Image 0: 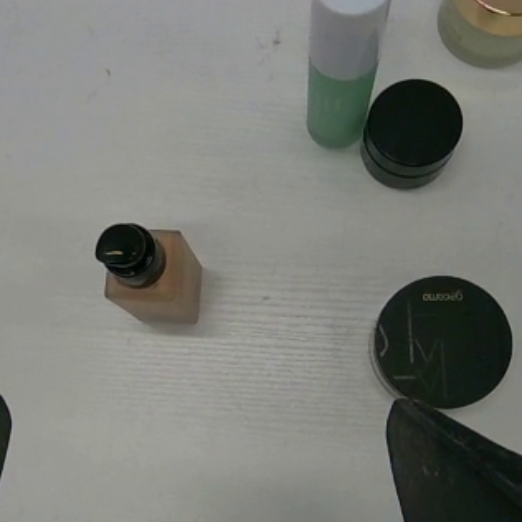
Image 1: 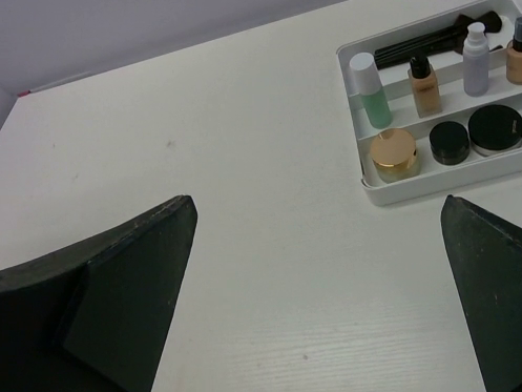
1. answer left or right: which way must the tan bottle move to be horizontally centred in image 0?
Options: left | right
right
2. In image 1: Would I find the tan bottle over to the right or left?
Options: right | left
right
